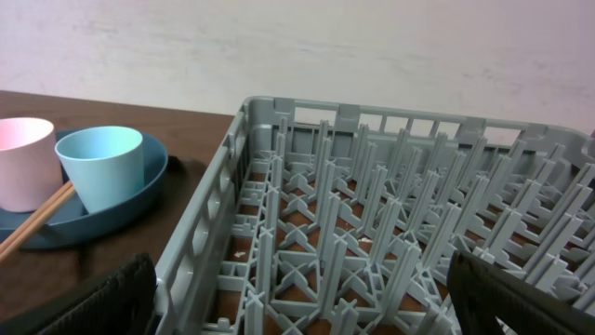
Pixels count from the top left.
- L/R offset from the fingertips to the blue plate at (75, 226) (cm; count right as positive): -19.6
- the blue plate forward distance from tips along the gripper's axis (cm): 14.6
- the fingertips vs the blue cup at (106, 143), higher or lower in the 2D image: lower
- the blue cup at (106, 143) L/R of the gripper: left
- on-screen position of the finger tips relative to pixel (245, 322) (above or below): above
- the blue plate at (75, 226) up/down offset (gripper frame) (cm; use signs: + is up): -8.8
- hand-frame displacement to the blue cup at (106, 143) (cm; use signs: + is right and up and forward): (-20.5, -4.1, 23.2)
